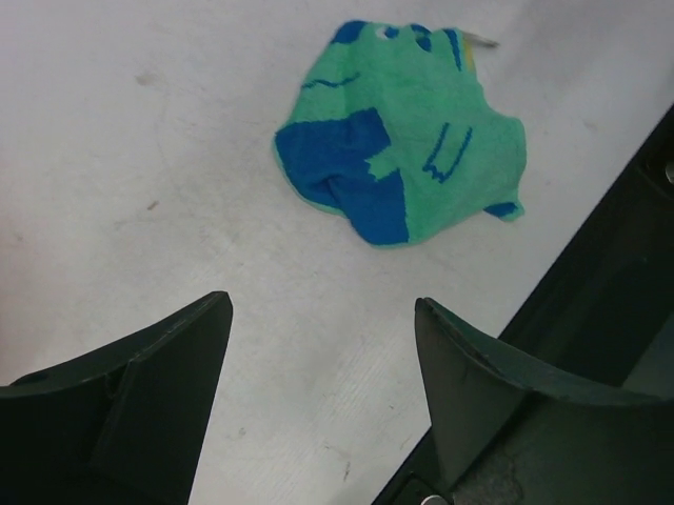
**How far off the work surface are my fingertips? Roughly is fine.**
0.26 metres

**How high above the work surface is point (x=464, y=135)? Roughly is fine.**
0.05 metres

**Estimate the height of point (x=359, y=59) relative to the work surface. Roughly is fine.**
0.03 metres

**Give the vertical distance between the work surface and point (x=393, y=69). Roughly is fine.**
0.04 metres

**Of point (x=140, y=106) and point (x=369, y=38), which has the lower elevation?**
point (x=140, y=106)

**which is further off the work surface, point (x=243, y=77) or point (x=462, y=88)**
point (x=462, y=88)

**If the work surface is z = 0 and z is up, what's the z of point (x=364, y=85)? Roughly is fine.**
0.03 metres

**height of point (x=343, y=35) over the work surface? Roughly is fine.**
0.02 metres

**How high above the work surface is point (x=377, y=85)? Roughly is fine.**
0.04 metres

